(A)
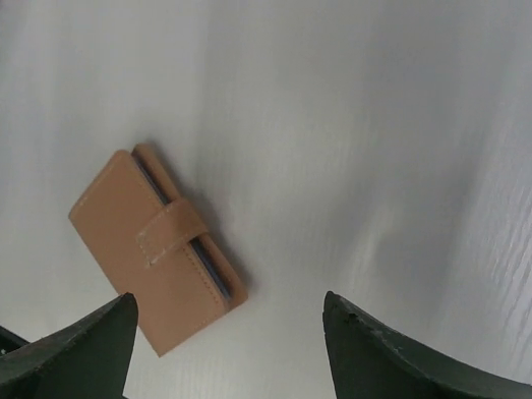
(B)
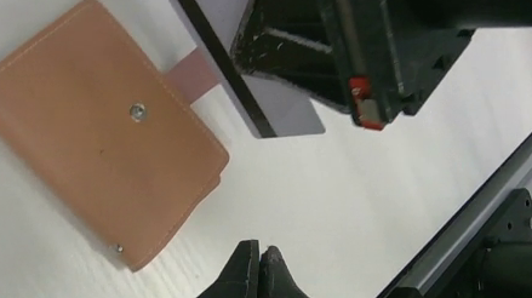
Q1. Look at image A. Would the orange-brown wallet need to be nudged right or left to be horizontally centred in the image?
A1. right

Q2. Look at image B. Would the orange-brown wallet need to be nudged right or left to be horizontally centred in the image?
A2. right

